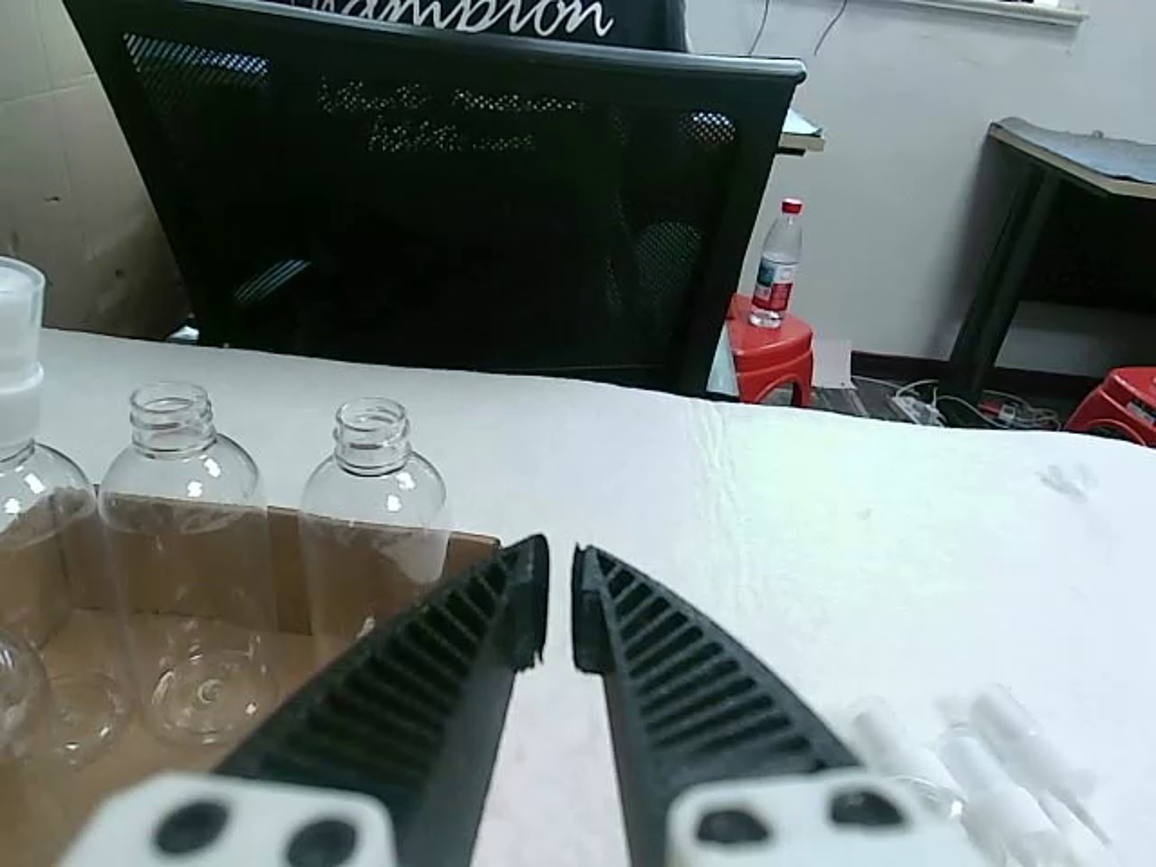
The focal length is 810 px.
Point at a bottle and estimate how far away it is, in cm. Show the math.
Pixel: (784, 239)
Opposite edges: (765, 325), (793, 198)
Span in pixels = √((793 - 765)² + (325 - 198)²) = 130 px
Actual span ≈ 21.4 cm
Distance = focal length · actual span / span in pixels = 810 · 21.4 / 130 = 133.3 cm
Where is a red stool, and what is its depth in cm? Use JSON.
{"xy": [772, 356], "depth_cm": 140.3}
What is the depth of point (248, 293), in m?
0.621
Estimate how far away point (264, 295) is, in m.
0.617
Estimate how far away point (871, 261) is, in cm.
208.3
